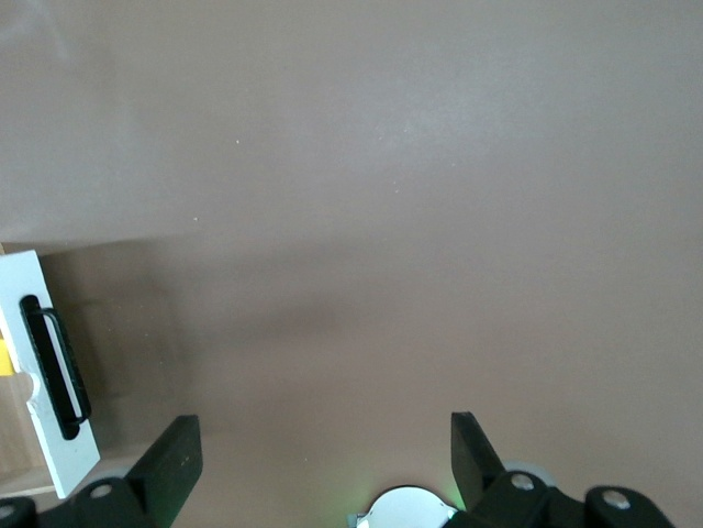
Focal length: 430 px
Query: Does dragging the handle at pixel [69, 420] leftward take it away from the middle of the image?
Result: yes
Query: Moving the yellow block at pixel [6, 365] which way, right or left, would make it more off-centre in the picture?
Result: left
